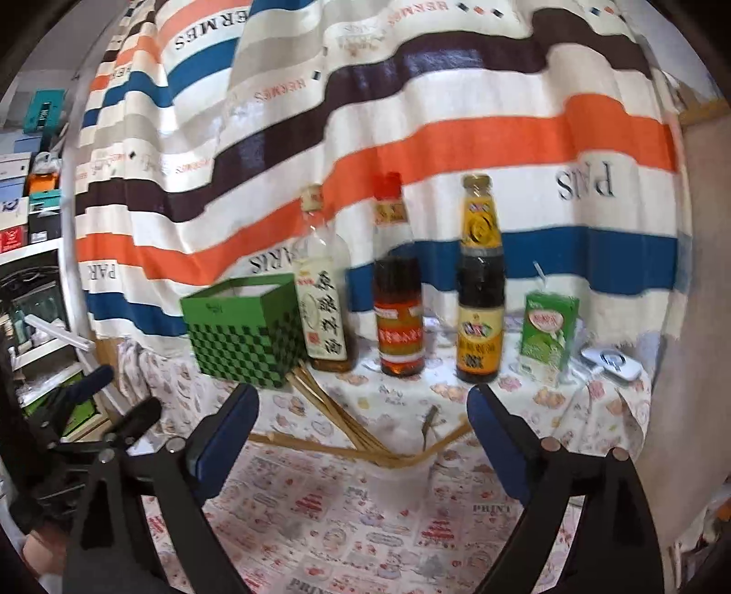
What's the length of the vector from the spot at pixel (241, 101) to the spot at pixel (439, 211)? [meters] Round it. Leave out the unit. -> 0.31
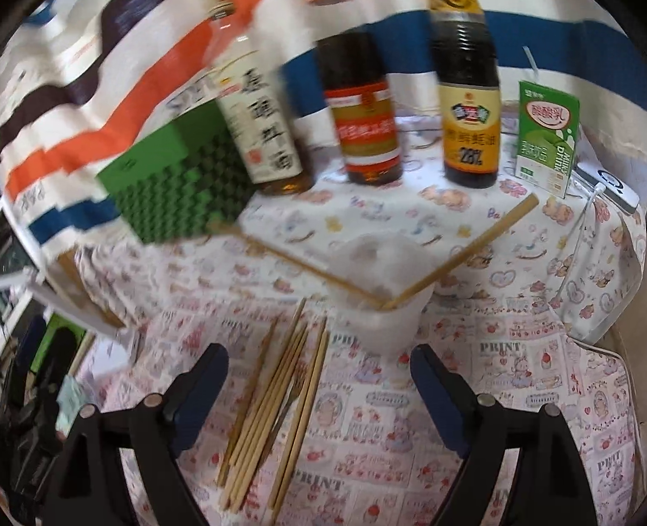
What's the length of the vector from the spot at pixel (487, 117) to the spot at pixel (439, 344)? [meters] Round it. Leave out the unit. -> 0.23
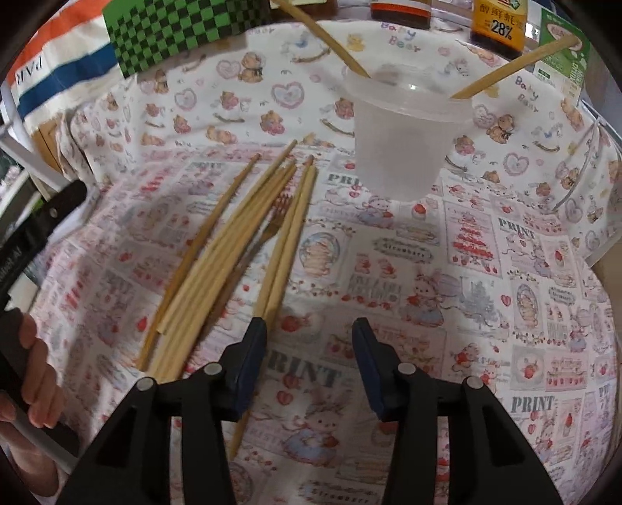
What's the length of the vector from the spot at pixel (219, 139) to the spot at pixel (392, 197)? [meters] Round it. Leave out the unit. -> 0.23
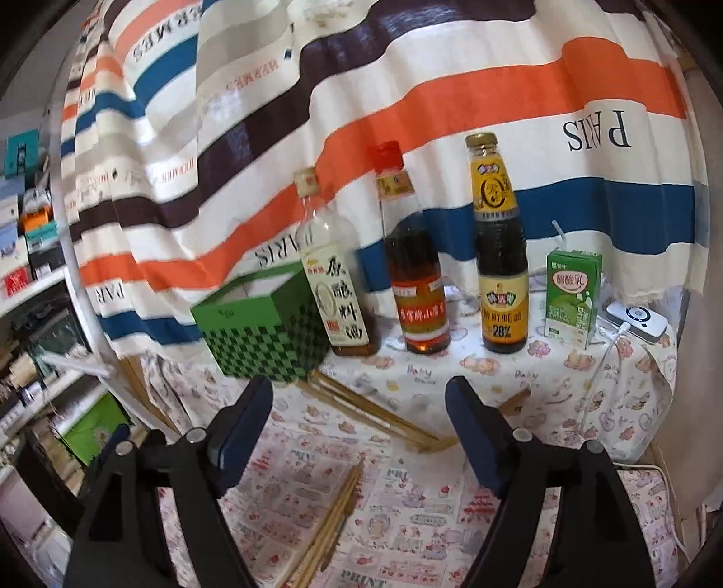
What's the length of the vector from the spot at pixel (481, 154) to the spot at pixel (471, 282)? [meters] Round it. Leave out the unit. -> 0.15
